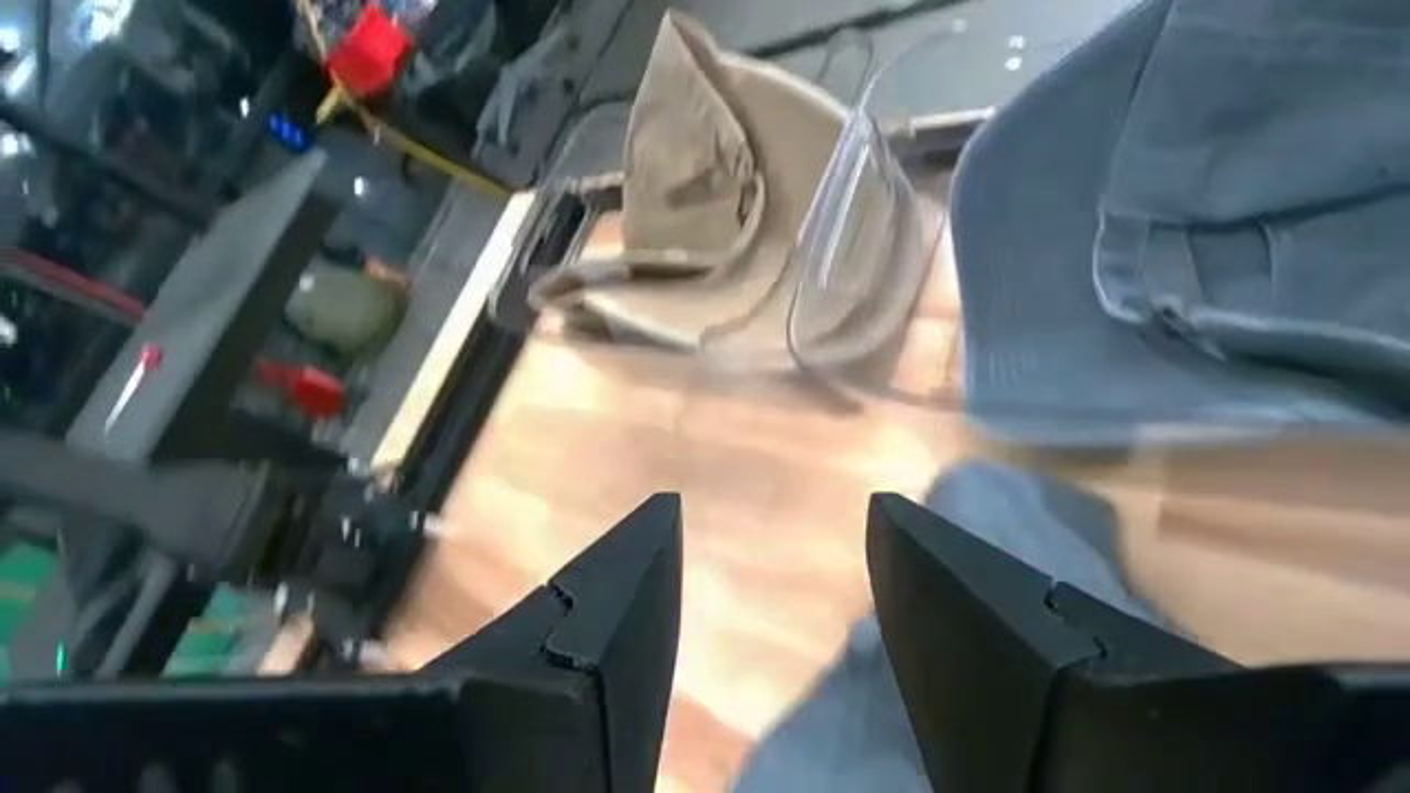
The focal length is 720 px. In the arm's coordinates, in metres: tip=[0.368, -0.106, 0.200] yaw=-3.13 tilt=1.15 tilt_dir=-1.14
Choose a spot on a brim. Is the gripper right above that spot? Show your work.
Brim: pixel (1089, 384)
Where the gripper would land: (1179, 733)
Gap right in the picture ≈ 0.017 m (measured parallel to the ground, though from here the point appears left of the landing spot)
Gap up in the picture ≈ 0.116 m
Picture right, in the arm's axes = (cos(yaw), sin(yaw)) = (cos(-3.13), sin(-3.13)) = (-1.000, -0.012)
Picture up, in the arm's axes = (-sin(yaw), cos(yaw)) = (0.012, -1.000)
Move = gap right × picture right + gap up × picture up = 0.017 × (-1.000, -0.012) + 0.116 × (0.012, -1.000) = (-0.016, -0.116) m
New position = tip + move = (0.368, -0.106) + (-0.016, -0.116) = (0.352, -0.222) m
Length of the move = √((-0.016)² + (-0.116)²) = 0.117 m
Lined up (within 0.02 m)? 0.117 ≥ 0.02, so no
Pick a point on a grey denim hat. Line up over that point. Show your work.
Grey denim hat: pixel (1153, 219)
Where the gripper would land: (1179, 733)
Gap right in the picture ≈ 0.061 m (measured parallel to the ground, though from here the point appears left of the landing spot)
Gap up in the picture ≈ 0.170 m
Picture right, in the arm's axes = (cos(yaw), sin(yaw)) = (cos(-3.13), sin(-3.13)) = (-1.000, -0.012)
Picture up, in the arm's axes = (-sin(yaw), cos(yaw)) = (0.012, -1.000)
Move = gap right × picture right + gap up × picture up = 0.061 × (-1.000, -0.012) + 0.170 × (0.012, -1.000) = (-0.059, -0.171) m
New position = tip + move = (0.368, -0.106) + (-0.059, -0.171) = (0.309, -0.277) m
Length of the move = √((-0.059)² + (-0.171)²) = 0.181 m
Lined up already (within 0.02 m)? 0.181 ≥ 0.02, so no
